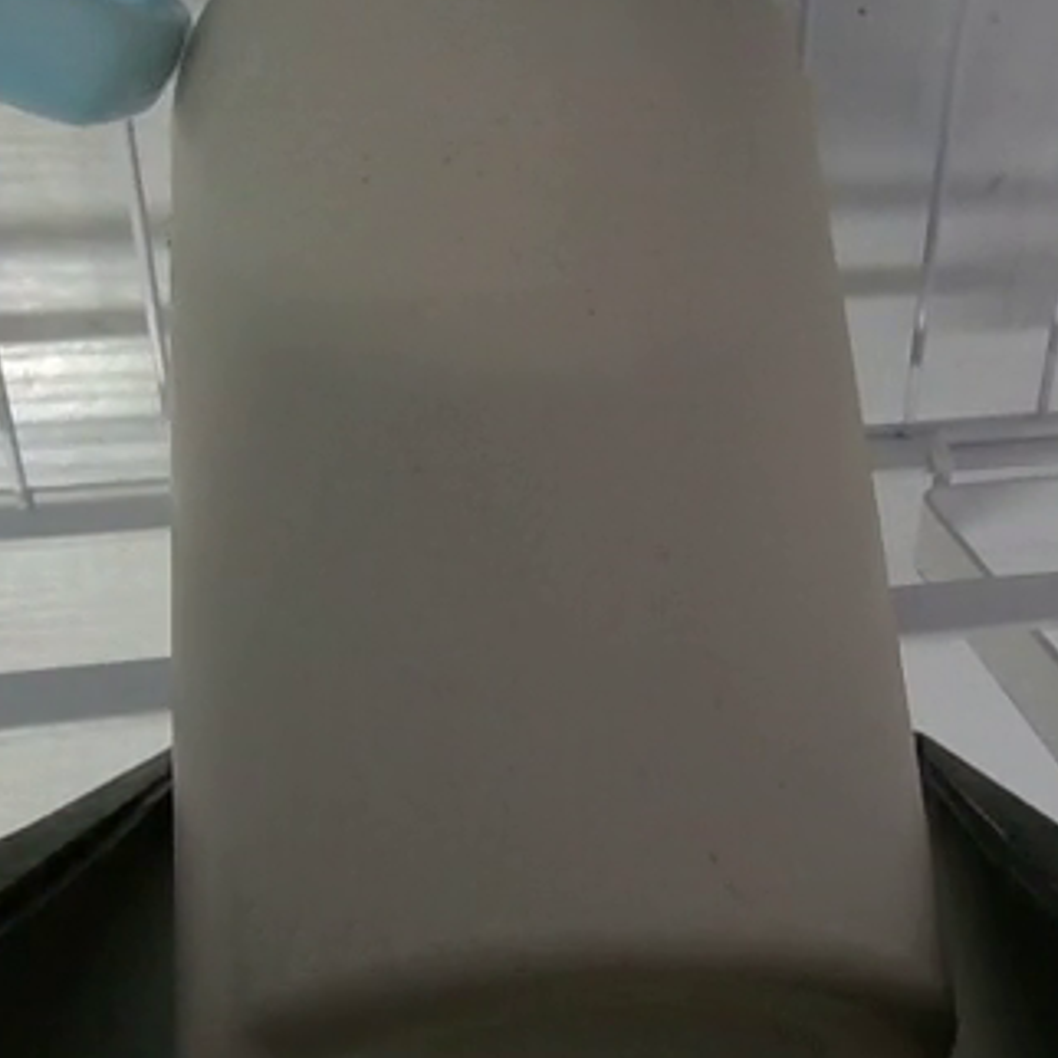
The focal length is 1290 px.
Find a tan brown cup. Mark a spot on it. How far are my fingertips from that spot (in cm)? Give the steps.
Where the fingertips would meet: pixel (561, 757), depth ≈ 14.9 cm
Tan brown cup: pixel (533, 540), depth ≈ 10.0 cm
Ahead = object depth − fingertip depth = 10.0 − 14.9 = -4.9 cm
Right of the fingertips ≈ 0.0 cm
Down from the fingertips ≈ -2.3 cm
Distance = √(ahead² + right² + down²) = √((-4.9)² + 0.0² + (-2.3)²) = 5.4 cm
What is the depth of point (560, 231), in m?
0.113
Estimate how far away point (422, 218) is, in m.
0.113
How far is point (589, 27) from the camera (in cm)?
12.5
